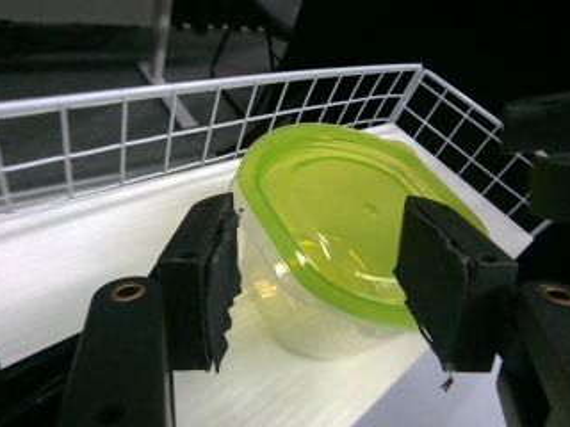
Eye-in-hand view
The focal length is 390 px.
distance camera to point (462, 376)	43.6 cm.
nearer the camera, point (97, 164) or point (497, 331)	Point (497, 331).
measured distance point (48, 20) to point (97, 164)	56.6 cm.
